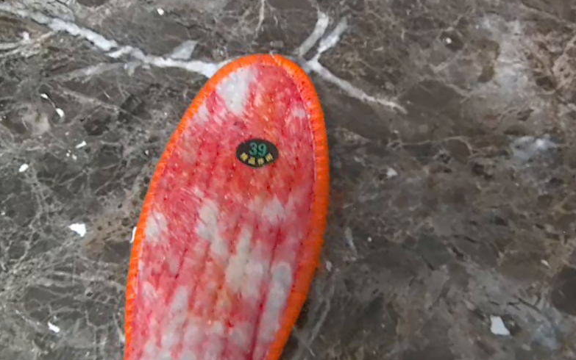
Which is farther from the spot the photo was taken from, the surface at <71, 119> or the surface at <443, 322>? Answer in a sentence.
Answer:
Between the surface at <443, 322> and the surface at <71, 119>, the one that lies farther from the camera is the surface at <71, 119>.
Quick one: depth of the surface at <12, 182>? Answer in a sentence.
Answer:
The camera sees the surface at <12, 182> at a depth of 225 mm.
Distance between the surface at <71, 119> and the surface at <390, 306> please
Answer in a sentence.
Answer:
Taking depth into account, the surface at <71, 119> and the surface at <390, 306> are 165 mm apart.
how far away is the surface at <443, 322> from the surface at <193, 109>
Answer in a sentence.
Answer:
A string stretched from the surface at <193, 109> to the surface at <443, 322> would measure 132 mm.
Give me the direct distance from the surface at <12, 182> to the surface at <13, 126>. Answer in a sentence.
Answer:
The surface at <12, 182> and the surface at <13, 126> are 27 mm apart.
